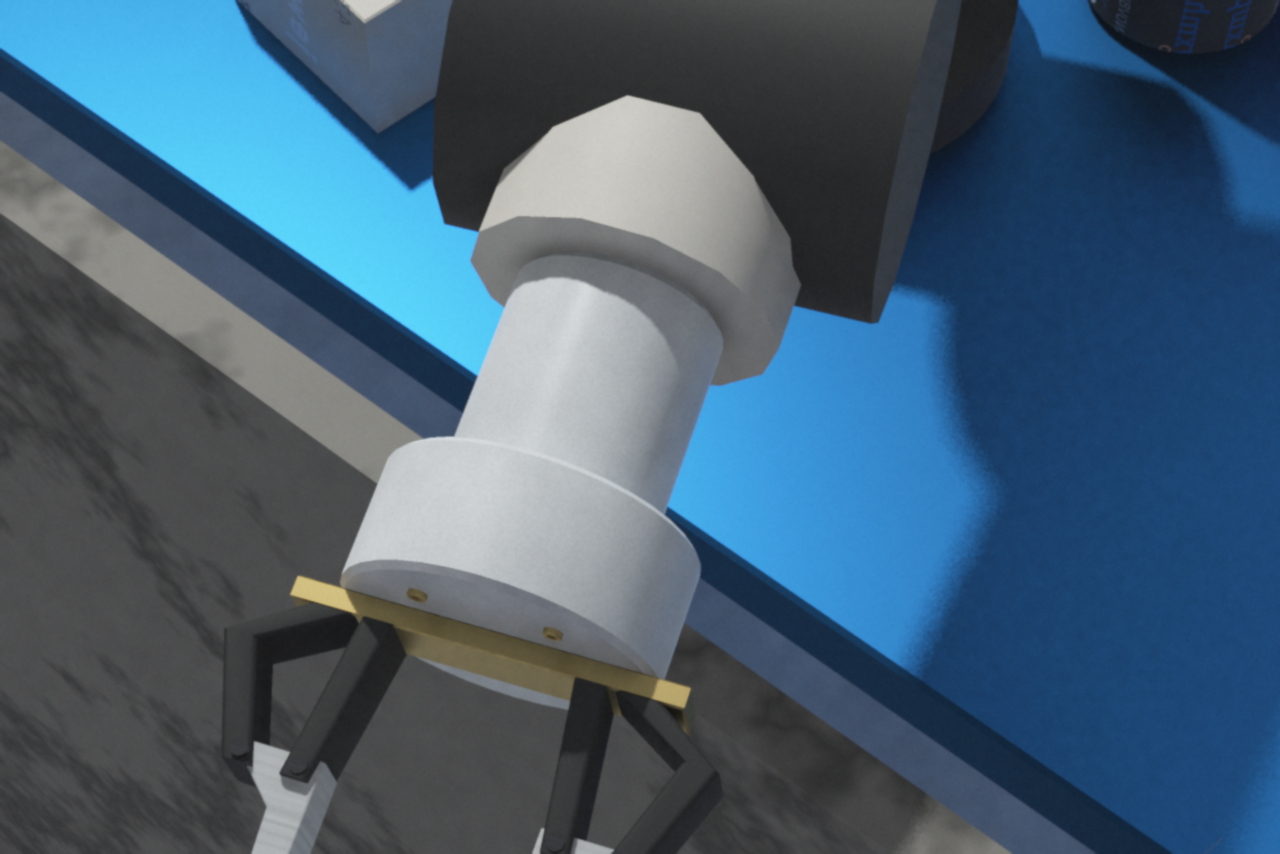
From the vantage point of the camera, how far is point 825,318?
95.1 centimetres

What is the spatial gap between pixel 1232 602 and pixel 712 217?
0.318m

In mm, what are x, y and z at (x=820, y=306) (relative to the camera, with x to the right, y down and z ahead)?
(47, -31, 688)

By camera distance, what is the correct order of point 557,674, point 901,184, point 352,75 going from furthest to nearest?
point 352,75 → point 901,184 → point 557,674

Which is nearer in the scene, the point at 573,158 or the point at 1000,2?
the point at 573,158

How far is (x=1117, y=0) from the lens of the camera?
3.309ft

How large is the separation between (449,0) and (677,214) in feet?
1.158

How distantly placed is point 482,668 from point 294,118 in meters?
0.409

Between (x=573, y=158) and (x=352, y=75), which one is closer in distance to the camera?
(x=573, y=158)

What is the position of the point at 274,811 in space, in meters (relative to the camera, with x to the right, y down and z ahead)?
(-0.085, 0.090, 0.620)

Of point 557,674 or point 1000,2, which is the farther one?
point 1000,2

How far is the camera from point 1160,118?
3.291 feet

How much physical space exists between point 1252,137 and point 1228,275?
6.7cm

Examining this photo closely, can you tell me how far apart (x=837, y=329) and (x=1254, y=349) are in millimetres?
148

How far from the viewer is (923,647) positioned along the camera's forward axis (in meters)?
0.876

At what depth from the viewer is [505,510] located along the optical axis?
61.2 cm

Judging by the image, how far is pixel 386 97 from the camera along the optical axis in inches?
38.79

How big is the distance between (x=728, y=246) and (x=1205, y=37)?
420mm

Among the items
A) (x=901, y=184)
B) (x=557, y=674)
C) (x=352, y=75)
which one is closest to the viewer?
(x=557, y=674)

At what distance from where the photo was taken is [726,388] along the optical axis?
0.934m

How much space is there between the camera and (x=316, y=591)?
64.1 cm

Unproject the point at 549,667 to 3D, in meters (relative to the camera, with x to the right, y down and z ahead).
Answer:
(-0.021, 0.057, 0.628)

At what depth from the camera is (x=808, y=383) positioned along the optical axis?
935 mm
